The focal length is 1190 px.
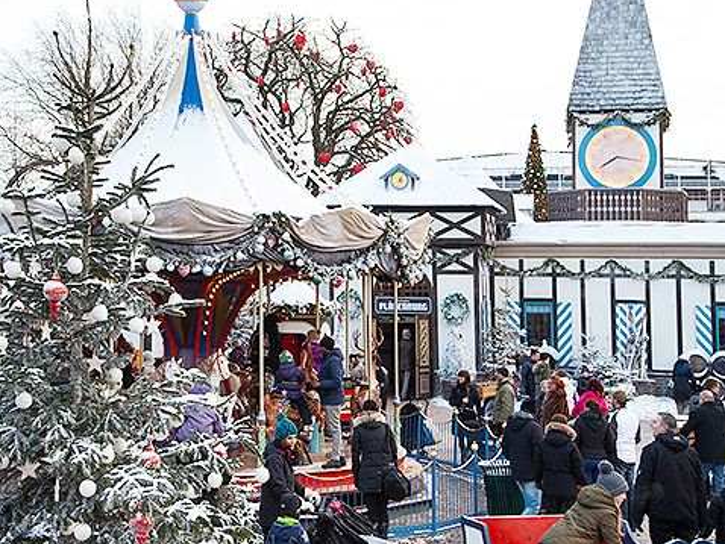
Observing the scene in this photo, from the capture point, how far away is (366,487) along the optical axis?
12.1 m

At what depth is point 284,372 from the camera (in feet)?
54.1

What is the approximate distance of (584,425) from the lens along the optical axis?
44.2 ft

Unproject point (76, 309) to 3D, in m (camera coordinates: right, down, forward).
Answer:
(-1.73, 0.23, 7.17)

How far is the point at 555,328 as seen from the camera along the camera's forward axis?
106 ft

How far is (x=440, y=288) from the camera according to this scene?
31.1m

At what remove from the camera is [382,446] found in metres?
12.2

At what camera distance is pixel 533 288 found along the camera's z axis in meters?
32.6

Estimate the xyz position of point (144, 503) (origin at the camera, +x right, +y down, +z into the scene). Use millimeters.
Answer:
(-1220, 1301, 6621)

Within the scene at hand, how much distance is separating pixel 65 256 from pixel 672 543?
13.2ft

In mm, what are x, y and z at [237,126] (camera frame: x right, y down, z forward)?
(-1875, -2181, 17849)

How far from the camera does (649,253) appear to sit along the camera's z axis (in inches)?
1260

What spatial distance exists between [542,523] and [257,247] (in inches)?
247

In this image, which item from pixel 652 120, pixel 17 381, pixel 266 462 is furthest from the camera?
pixel 652 120

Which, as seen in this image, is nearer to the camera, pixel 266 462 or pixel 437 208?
pixel 266 462

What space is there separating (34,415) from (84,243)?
1.09 metres

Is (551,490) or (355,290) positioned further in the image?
(355,290)

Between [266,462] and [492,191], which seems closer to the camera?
[266,462]

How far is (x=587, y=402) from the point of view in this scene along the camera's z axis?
13.7m

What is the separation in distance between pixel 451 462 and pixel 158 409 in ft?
36.2

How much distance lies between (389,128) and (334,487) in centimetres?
2351

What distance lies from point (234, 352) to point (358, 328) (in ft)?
27.8

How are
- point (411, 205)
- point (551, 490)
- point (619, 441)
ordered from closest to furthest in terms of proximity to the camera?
point (551, 490) < point (619, 441) < point (411, 205)
